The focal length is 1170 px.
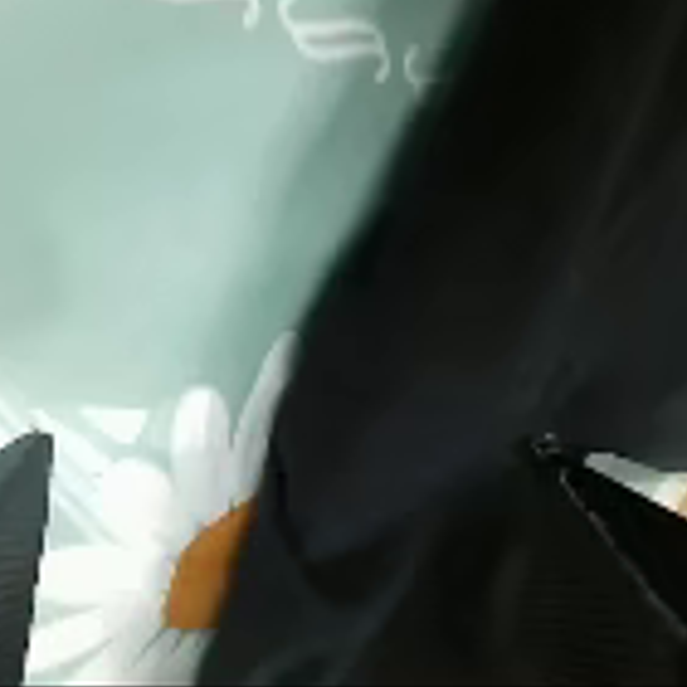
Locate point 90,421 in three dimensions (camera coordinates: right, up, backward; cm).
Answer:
(-4.3, -1.3, -20.0)

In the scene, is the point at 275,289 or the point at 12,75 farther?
the point at 275,289

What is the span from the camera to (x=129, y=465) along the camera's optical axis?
0.214 metres

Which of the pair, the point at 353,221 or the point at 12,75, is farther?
the point at 353,221

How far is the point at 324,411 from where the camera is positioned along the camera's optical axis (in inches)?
9.82

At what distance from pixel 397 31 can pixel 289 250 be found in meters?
0.044

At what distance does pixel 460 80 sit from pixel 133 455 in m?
0.093

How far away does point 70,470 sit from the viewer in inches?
7.98

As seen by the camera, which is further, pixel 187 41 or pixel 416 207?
pixel 416 207

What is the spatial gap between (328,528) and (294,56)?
0.122 meters

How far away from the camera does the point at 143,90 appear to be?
16.9 centimetres

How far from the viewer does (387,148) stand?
0.221 metres

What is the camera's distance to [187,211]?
0.190 meters

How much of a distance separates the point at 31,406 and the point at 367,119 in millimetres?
80

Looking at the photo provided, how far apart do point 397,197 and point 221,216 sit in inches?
1.88

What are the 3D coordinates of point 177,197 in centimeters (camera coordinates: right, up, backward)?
(-2.7, 2.3, -18.6)

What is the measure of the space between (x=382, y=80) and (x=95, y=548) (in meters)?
0.102

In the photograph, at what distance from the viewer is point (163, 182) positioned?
18.2 cm

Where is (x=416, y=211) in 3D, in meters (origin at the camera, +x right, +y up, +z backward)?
(0.015, 0.026, -0.235)

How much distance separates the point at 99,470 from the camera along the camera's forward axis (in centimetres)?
20.9

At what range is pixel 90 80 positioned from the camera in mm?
161
